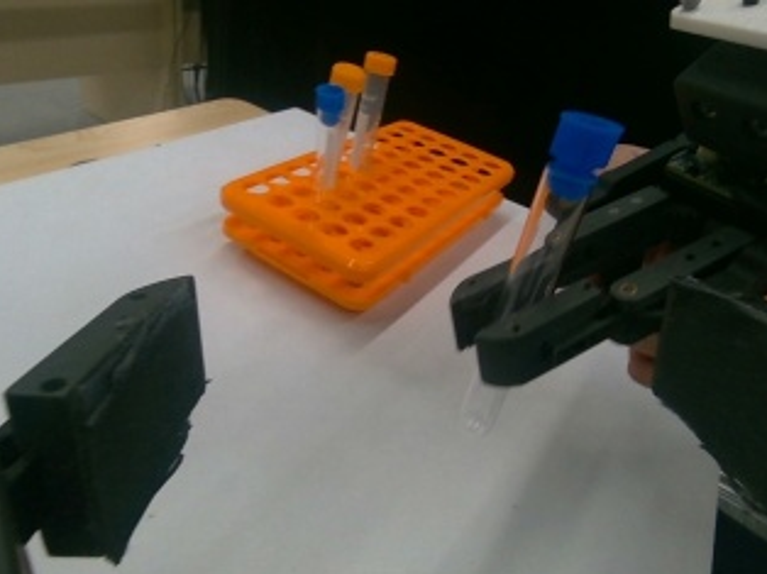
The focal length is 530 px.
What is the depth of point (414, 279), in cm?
38.8
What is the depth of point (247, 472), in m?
0.240
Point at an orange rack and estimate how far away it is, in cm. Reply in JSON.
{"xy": [350, 238], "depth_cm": 32.5}
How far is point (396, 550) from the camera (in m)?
0.224
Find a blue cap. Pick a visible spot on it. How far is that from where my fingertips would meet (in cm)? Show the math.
Where the fingertips would meet: at (421, 323), depth ≈ 11.2 cm
Blue cap: at (587, 133), depth ≈ 13.4 cm
Ahead = object depth − fingertip depth = 13.4 − 11.2 = 2.2 cm
Right of the fingertips ≈ 4.4 cm
Down from the fingertips ≈ -4.7 cm
Total distance = √(ahead² + right² + down²) = √(2.2² + 4.4² + (-4.7)²) = 6.8 cm
